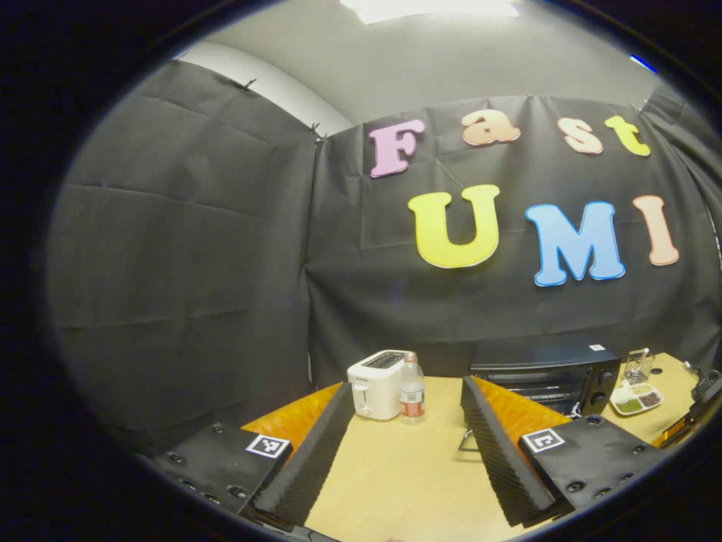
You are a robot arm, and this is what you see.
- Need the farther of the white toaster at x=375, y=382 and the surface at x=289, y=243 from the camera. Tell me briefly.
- The surface at x=289, y=243 is further.
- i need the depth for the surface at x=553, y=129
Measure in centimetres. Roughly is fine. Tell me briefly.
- I'd estimate 62 centimetres.
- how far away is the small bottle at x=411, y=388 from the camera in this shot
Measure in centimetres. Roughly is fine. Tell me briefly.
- Somewhere near 51 centimetres.
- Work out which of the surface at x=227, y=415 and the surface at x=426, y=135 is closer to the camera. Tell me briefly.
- Looks like the surface at x=227, y=415.
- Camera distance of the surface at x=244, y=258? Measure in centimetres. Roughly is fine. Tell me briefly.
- Roughly 84 centimetres from the viewpoint.
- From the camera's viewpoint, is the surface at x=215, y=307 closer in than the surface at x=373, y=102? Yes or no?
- Yes.
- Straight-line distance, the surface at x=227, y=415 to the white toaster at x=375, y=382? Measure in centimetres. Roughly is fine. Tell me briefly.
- Approximately 60 centimetres.
